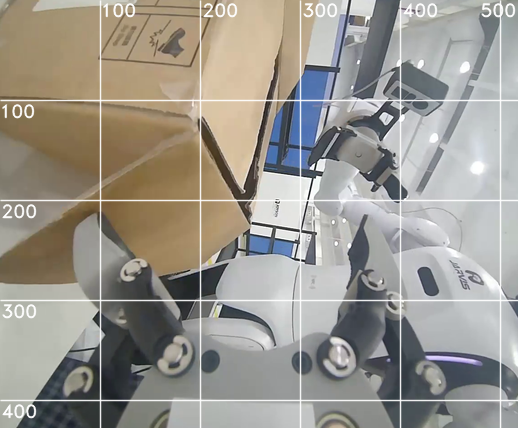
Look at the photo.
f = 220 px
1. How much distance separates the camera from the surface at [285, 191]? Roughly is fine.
Roughly 369 centimetres.
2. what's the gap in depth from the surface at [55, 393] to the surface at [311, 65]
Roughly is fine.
Roughly 221 centimetres.
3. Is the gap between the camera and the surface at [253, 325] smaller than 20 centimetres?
Nope.
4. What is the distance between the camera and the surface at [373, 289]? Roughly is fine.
Roughly 8 centimetres.
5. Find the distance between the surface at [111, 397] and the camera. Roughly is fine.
Roughly 7 centimetres.
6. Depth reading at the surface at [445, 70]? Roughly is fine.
Roughly 392 centimetres.
